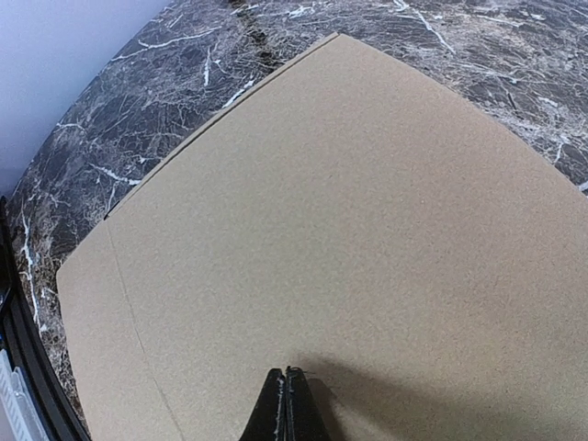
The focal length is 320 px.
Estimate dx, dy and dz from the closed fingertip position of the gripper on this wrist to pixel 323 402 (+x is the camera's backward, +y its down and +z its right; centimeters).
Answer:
(-3.8, 3.4, 1.8)

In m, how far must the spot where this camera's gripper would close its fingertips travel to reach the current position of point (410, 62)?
0.24

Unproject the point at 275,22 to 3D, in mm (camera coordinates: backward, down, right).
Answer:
(-315, -230, -12)

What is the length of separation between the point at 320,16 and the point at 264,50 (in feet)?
0.25

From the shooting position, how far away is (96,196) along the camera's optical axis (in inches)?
11.59

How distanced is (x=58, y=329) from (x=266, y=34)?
1.233ft

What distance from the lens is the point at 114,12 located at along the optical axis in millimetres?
480

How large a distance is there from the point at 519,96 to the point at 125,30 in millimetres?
668

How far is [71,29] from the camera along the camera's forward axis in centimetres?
43.4

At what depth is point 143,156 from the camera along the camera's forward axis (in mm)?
287

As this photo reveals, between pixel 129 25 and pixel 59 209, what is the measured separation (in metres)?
0.43

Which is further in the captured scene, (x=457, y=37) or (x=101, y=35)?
(x=101, y=35)

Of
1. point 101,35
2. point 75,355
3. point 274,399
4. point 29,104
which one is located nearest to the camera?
point 274,399

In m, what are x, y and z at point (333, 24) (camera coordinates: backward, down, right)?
(-0.275, -0.200, 0.049)

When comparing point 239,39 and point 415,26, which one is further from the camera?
point 239,39

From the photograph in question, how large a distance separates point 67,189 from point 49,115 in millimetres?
275

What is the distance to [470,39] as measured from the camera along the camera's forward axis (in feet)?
0.68

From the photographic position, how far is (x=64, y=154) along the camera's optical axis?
0.38m

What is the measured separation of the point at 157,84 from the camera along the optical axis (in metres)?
0.35

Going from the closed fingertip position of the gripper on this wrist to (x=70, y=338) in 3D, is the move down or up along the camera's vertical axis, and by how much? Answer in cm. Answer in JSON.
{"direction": "down", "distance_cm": 5.2}

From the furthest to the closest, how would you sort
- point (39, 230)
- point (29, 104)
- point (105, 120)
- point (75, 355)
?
point (29, 104)
point (105, 120)
point (39, 230)
point (75, 355)

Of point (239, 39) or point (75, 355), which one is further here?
point (239, 39)

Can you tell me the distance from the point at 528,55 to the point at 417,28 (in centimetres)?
10.4

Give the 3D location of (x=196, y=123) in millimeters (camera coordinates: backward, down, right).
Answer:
(-276, -91, -83)

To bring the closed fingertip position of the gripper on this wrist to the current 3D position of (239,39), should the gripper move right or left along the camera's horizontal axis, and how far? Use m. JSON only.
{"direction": "left", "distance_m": 0.054}

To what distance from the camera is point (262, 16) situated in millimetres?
336

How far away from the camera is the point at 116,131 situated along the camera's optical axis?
338 mm
